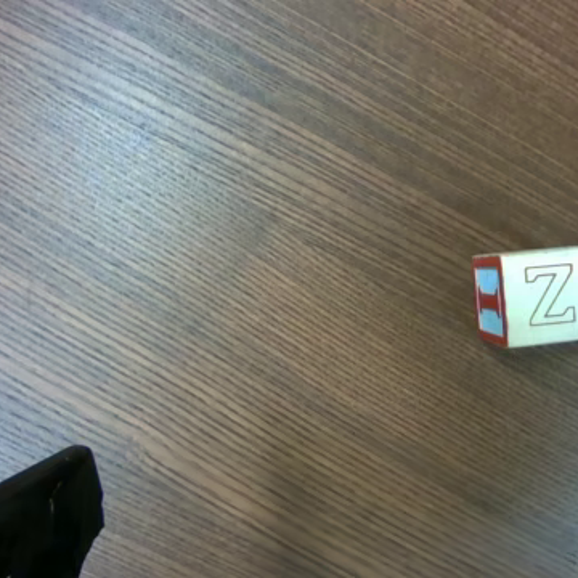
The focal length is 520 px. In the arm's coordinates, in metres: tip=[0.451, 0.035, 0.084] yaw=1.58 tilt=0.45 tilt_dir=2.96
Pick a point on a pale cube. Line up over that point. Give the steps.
Pale cube: at (535, 283)
Spot straight below the gripper: (331, 379)
Error right in the image ≈ 0.062 m
Error up in the image ≈ 0.034 m
Image right, in the arm's axes = (cos(yaw), sin(yaw)) = (cos(1.58), sin(1.58)) = (-0.009, 1.000)
Image up, in the arm's axes = (-sin(yaw), cos(yaw)) = (-1.000, -0.009)
Move = error right · image right + error up · image up = 0.062 · (-0.009, 1.000) + 0.034 · (-1.000, -0.009) = (-0.035, 0.062) m
Target = tip + move = (0.451, 0.035) + (-0.035, 0.062) = (0.416, 0.097) m
Length of the move = √((-0.035)² + 0.062²) = 0.071 m
Already lined up (within 0.02 m)? 0.071 ≥ 0.02, so no
